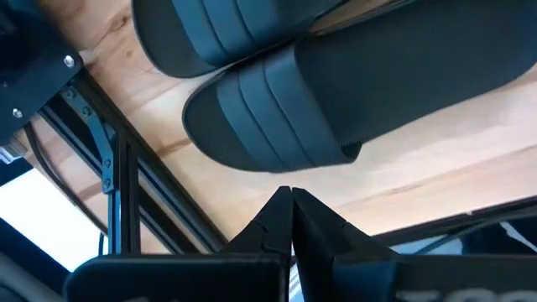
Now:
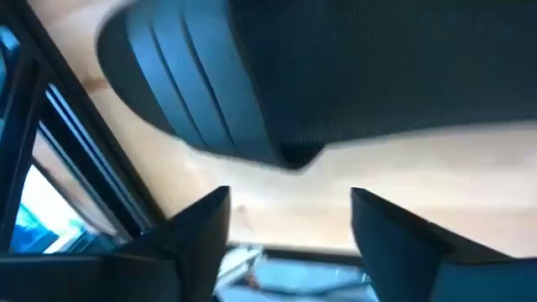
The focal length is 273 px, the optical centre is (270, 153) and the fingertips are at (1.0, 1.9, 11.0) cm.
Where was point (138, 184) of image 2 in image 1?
[205, 218]
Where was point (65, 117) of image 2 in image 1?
[152, 184]
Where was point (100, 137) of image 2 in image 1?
[176, 191]
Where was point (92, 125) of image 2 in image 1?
[170, 182]
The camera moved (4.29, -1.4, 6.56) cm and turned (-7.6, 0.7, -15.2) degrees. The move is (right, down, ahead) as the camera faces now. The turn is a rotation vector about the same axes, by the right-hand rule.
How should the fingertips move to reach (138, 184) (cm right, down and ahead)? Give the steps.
Same point in image 1: (205, 218)
Lens distortion: small
Without the rotation = (205, 218) rotated by (7.6, -0.7, 15.2) degrees = (193, 162)
Disparity in x = 193 - 138 = 55 px
Pixels from centre = 193 - 270 = -77 px
Depth = (focal length · move right - pixels from centre · move ahead) / disparity = (273 · 4.29 - (-77) · 6.56) / 55 = (1171.17 - (-505.12)) / 55 = 1676.29 / 55 = 30.5 cm
Right of the camera ≈ -14.9 cm
Down from the camera ≈ 3.5 cm
From the fingertips = (right, down, depth) - fingertips = (-14.9, 3.5, 30.5) - (1.0, 1.9, 11.0) = (-15.9, 1.6, 19.5) cm
Between the fingers? no
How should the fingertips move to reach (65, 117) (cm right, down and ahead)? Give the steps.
Same point in image 1: (152, 184)
Lens distortion: small
Without the rotation = (152, 184) rotated by (7.6, -0.7, 15.2) degrees = (149, 116)
Disparity in x = 149 - 65 = 84 px
Pixels from centre = 149 - 270 = -121 px
Depth = (focal length · move right - pixels from centre · move ahead) / disparity = (273 · 4.29 - (-121) · 6.56) / 84 = (1171.17 - (-793.76)) / 84 = 1964.93 / 84 = 23.4 cm
Right of the camera ≈ -17.8 cm
Down from the camera ≈ -3.2 cm
From the fingertips = (right, down, depth) - fingertips = (-17.8, -3.2, 23.4) - (1.0, 1.9, 11.0) = (-18.8, -5.1, 12.4) cm
Between the fingers? no
